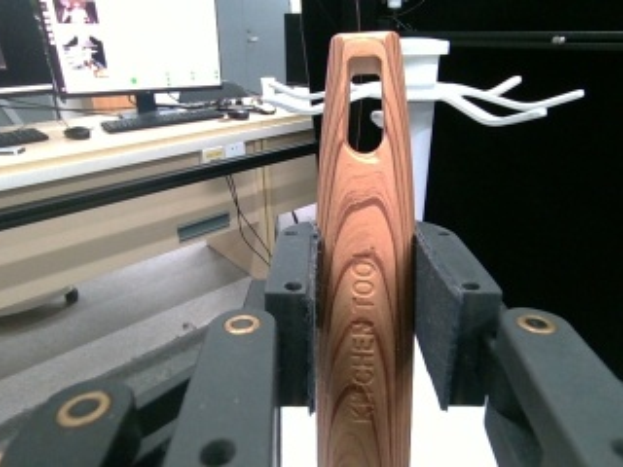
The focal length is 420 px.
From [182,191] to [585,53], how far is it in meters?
1.275

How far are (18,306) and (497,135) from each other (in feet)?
6.034

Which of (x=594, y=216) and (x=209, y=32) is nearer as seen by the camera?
(x=594, y=216)

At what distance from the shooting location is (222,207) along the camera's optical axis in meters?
1.672

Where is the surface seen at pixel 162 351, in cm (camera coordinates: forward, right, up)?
(157.7, -55.3, -43.8)

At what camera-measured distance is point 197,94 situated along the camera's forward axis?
2.041 meters

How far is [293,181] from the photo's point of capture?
185.7cm

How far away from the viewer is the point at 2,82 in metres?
1.420

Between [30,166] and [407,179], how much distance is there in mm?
1379

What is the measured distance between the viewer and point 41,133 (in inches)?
56.42

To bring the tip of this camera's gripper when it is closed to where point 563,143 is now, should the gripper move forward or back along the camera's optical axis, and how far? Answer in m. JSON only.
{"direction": "forward", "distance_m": 0.918}

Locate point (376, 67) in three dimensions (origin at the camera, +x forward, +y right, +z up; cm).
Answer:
(10.2, 1.6, 4.0)

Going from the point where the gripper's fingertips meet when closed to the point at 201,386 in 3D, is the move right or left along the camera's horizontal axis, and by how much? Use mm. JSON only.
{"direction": "left", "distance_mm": 27}

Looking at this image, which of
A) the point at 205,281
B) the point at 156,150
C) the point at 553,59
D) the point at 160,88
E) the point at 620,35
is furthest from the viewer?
the point at 205,281

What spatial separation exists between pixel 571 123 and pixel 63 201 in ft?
3.983

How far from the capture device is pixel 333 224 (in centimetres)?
9.9

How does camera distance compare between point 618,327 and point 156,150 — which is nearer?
point 618,327

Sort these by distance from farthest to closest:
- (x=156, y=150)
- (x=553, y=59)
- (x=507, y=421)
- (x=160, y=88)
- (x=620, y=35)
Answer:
(x=160, y=88) > (x=156, y=150) > (x=553, y=59) > (x=620, y=35) > (x=507, y=421)

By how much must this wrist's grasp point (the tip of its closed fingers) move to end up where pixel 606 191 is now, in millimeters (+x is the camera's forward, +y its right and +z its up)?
(876, 693, 108)

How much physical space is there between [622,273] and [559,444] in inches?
47.82

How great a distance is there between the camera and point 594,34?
36.22 inches

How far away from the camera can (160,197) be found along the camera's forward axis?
1499mm

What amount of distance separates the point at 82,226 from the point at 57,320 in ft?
2.075

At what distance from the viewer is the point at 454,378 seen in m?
0.080

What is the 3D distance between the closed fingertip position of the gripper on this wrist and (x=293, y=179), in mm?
1761

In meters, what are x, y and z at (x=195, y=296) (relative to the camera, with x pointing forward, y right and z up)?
(1.892, -0.515, -0.282)

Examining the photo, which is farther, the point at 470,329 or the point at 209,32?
the point at 209,32
